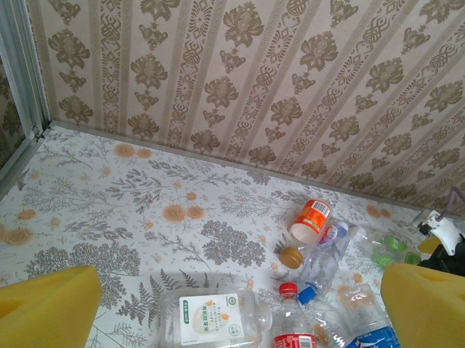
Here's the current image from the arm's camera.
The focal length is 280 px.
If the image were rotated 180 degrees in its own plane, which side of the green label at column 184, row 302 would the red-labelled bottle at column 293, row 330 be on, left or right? left
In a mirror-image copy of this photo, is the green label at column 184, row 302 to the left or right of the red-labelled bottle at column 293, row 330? right
